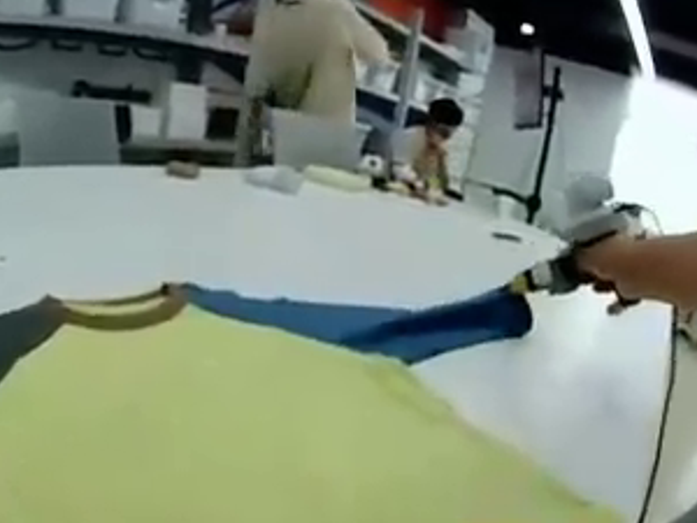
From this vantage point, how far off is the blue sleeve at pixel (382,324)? The estimated depth of the blue sleeve at pixel (382,324) from the camera is 50.1cm.
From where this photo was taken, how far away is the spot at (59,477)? The spot at (59,477) is at a depth of 19.6cm.
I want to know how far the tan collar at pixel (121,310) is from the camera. The scene depth at the tan collar at pixel (121,310) is 37.9cm.
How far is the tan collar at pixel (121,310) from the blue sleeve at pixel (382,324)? The segment joining the tan collar at pixel (121,310) and the blue sleeve at pixel (382,324) has a length of 25.5cm.
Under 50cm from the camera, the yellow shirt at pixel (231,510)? yes
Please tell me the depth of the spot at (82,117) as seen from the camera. From the lens, the spot at (82,117) is about 175.5cm away.
